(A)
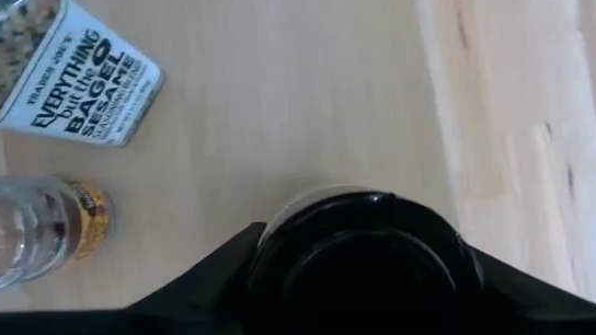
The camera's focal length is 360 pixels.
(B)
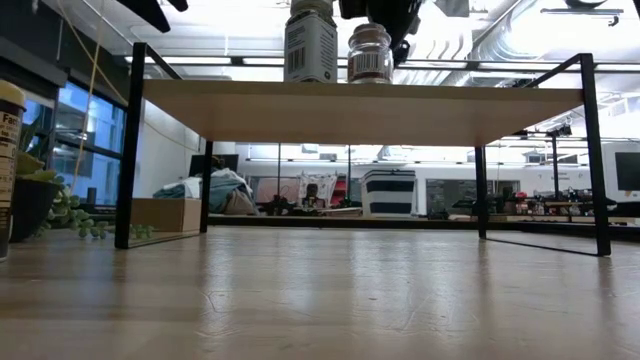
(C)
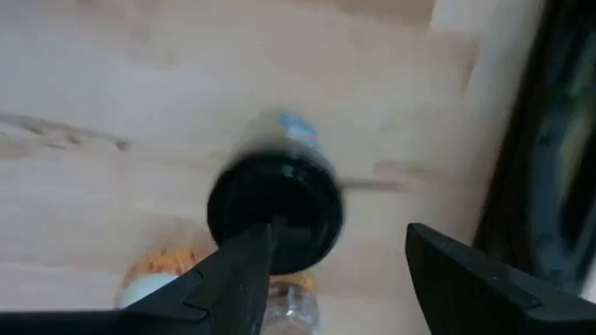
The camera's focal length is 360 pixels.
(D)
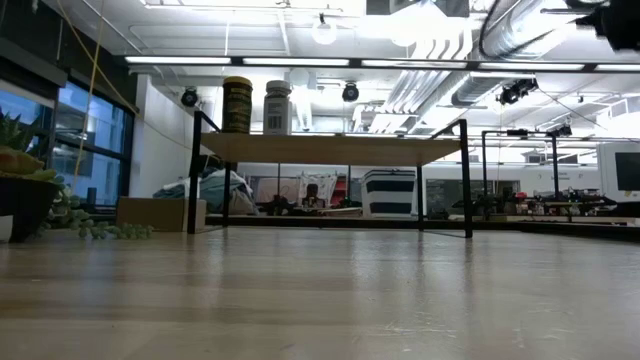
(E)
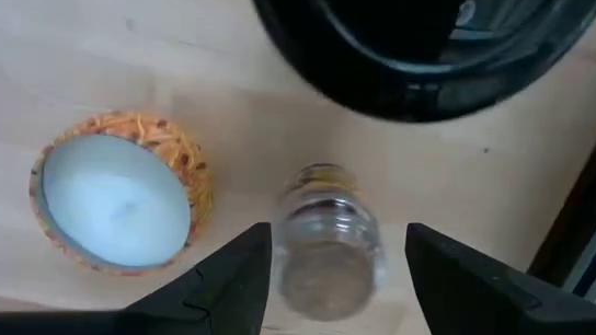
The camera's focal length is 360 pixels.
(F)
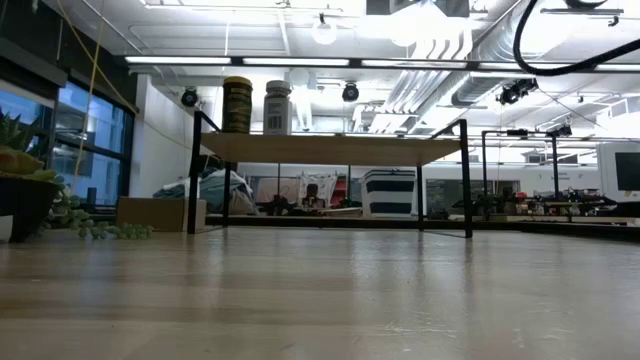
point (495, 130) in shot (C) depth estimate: 22 centimeters
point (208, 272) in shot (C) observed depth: 7 centimeters
